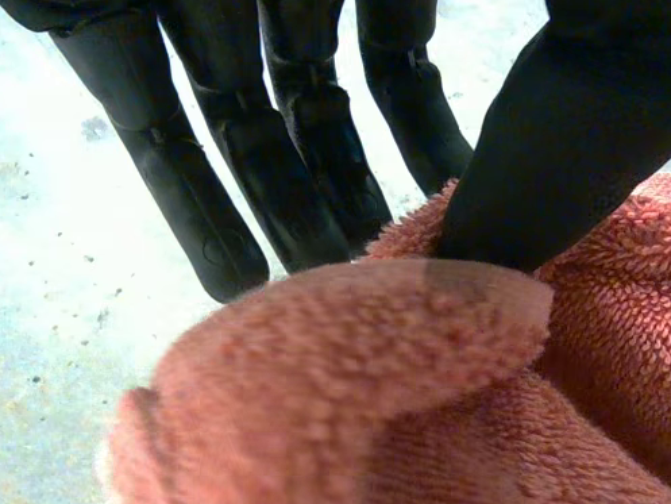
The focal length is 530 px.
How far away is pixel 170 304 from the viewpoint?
72.2cm

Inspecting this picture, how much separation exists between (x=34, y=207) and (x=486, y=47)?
86.0cm

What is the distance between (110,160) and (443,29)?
2.254 feet

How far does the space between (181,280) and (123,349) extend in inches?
4.60

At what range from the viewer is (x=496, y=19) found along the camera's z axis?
1.121 meters

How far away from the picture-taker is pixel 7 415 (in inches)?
24.98

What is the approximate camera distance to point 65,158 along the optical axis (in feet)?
2.641

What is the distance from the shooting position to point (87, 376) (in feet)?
2.182

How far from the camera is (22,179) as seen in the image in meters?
0.782

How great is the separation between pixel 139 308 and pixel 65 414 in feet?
0.502

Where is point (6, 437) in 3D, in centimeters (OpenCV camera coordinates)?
(-38.0, 21.4, 62.4)

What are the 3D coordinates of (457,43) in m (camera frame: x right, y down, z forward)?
(0.244, -0.414, 1.066)

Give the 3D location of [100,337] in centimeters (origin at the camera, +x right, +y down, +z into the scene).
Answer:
(-29.8, 10.9, 68.9)

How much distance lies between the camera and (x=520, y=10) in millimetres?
1146

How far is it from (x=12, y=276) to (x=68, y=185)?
149mm

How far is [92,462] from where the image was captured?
620 mm

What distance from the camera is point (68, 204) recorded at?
2.530ft
